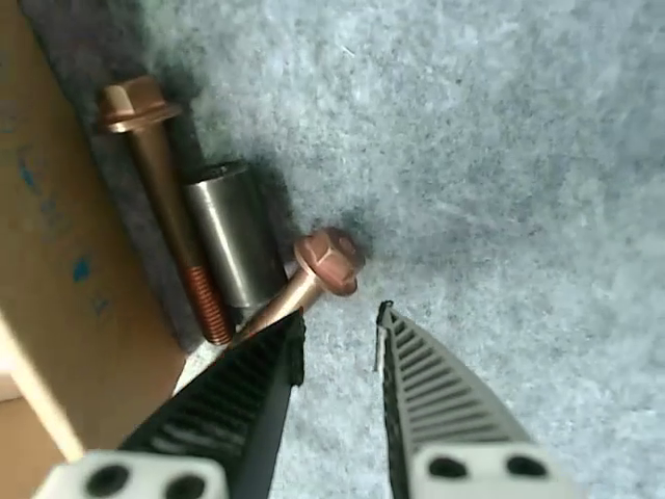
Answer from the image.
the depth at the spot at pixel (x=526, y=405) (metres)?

~0.153 m.

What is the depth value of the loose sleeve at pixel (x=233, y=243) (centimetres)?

~11.6 cm.

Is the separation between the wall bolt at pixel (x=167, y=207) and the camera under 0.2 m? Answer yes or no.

Yes.

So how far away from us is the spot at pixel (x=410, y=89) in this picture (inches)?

~4.6 in.

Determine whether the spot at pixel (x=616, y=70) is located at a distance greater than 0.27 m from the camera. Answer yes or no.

No.

